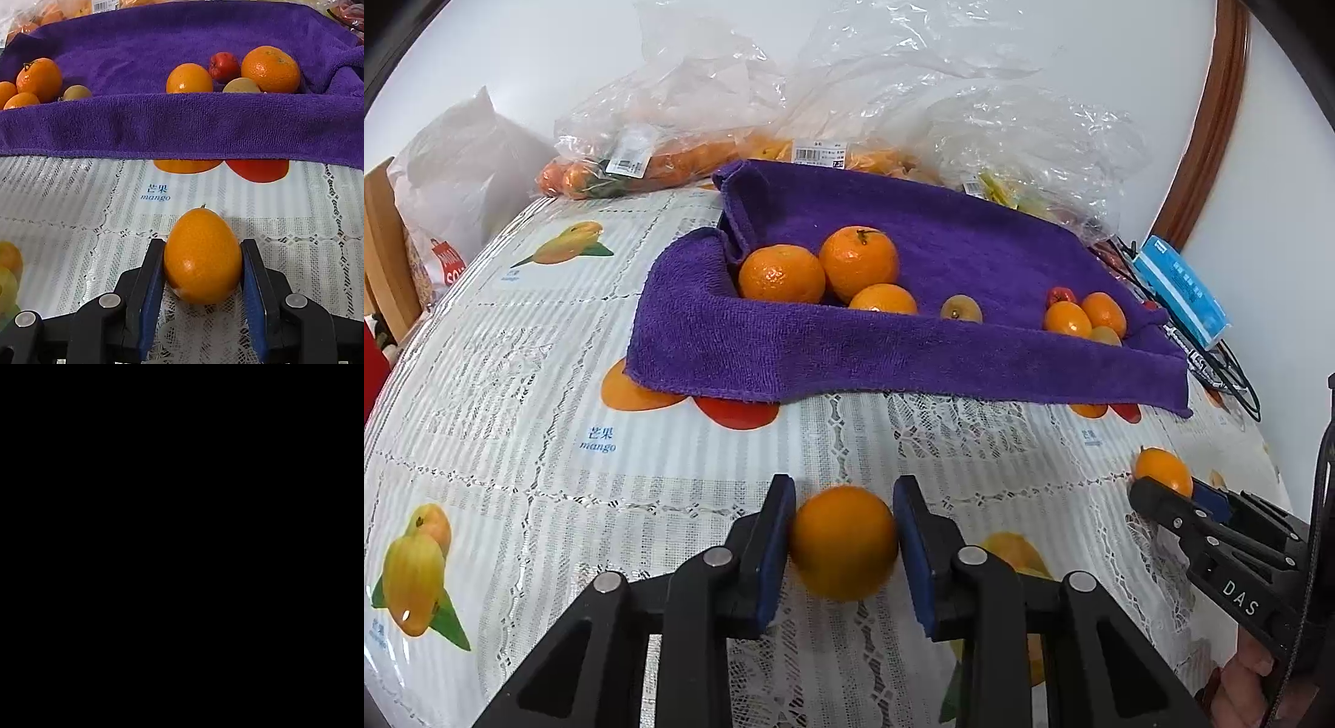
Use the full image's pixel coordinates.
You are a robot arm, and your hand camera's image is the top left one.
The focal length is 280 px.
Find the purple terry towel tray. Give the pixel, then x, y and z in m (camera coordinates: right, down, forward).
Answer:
[179,125], at (-0.002, -0.031, 0.155)

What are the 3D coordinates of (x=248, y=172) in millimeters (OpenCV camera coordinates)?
(37, -6, 157)

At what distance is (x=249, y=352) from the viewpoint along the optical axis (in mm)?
96

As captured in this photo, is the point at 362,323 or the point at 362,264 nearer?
the point at 362,323

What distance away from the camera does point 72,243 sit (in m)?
0.14

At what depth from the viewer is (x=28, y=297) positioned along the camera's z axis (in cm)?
12.1

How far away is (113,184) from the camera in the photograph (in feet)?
0.54

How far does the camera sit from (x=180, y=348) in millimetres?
101

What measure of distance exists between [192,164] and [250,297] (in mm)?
94

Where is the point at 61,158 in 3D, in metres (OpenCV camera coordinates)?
(-0.085, -0.016, 0.185)

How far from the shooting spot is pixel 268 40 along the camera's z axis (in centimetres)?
25.5

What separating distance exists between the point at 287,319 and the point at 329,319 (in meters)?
0.01

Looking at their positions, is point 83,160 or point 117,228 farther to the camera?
point 83,160

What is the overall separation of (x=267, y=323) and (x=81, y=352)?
5.1 centimetres

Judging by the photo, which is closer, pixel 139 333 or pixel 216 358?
pixel 139 333

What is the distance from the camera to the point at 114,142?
168mm

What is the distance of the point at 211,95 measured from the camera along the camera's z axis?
144 mm

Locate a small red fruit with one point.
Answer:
[223,66]

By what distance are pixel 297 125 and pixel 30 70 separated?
213 mm
